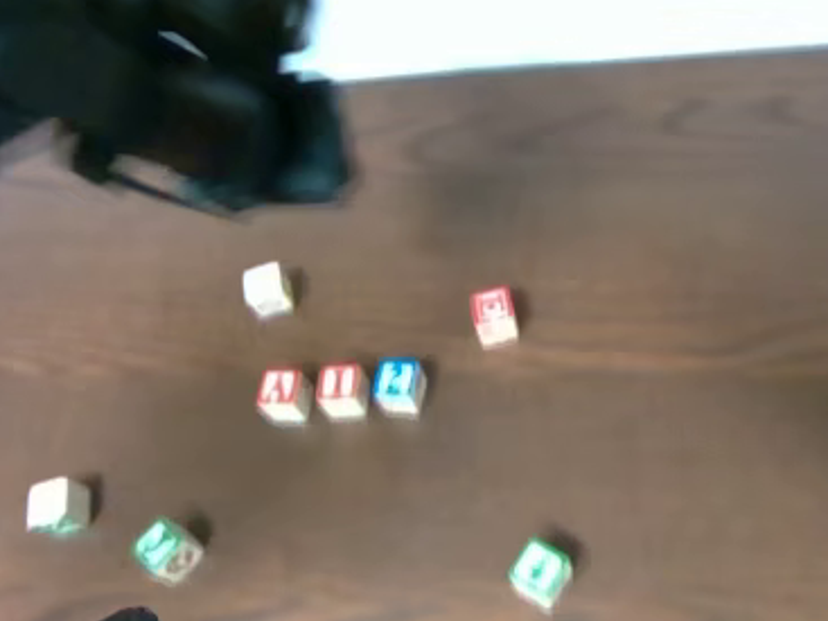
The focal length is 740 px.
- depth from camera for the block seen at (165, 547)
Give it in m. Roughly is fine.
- 0.51 m
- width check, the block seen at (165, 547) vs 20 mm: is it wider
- yes
